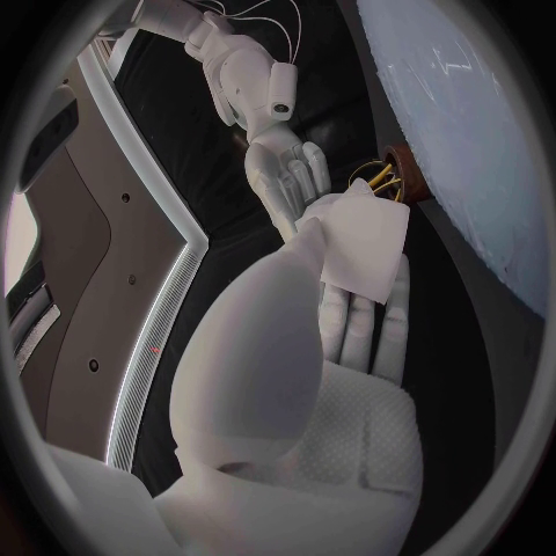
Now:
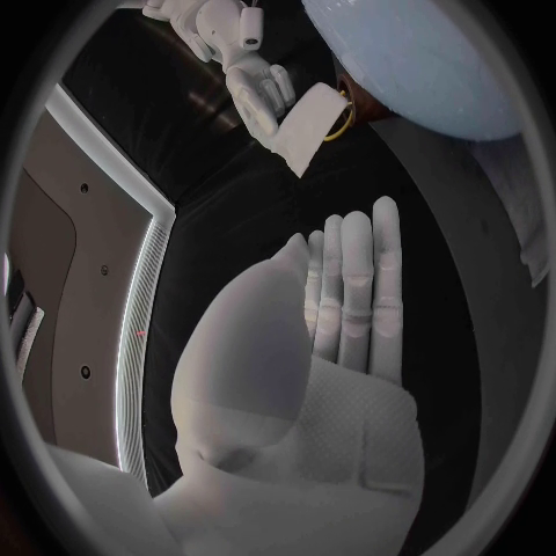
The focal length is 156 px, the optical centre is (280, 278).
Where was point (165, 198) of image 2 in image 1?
[200, 228]
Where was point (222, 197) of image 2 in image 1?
[255, 242]
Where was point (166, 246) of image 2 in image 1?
[195, 273]
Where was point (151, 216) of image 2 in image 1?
[185, 241]
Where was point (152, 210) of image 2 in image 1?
[187, 236]
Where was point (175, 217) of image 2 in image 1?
[208, 248]
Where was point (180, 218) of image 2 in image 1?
[212, 250]
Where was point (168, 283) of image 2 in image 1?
[191, 310]
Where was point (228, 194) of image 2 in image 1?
[261, 240]
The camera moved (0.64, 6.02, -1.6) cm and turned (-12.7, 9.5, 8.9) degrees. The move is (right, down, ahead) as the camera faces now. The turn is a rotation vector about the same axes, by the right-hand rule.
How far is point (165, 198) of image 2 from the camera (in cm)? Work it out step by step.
Same point in image 1: (200, 228)
Lens distortion: too large to triangulate
Depth ≈ 119.9 cm
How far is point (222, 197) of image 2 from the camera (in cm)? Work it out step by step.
Same point in image 1: (255, 242)
Lens distortion: too large to triangulate
Depth ≈ 102.3 cm
